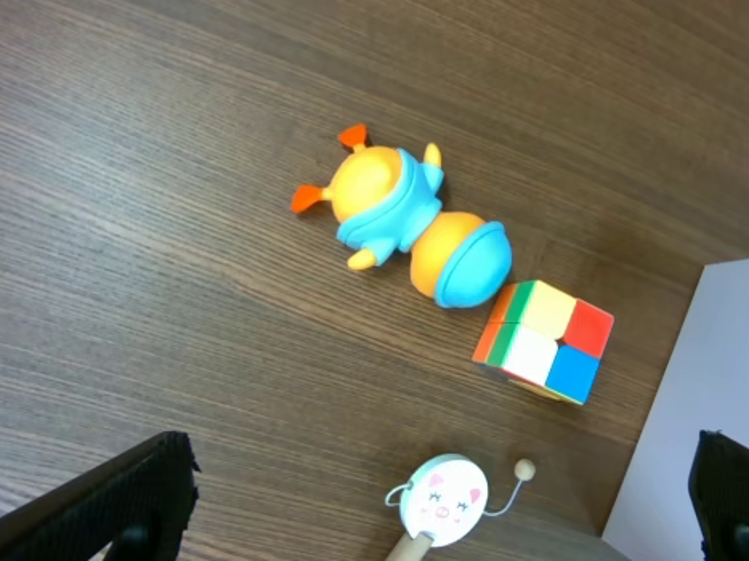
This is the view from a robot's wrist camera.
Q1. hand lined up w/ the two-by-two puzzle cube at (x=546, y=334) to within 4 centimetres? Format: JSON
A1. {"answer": false}

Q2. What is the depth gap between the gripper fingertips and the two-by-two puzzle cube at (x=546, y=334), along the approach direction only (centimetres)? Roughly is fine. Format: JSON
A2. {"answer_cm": 15}

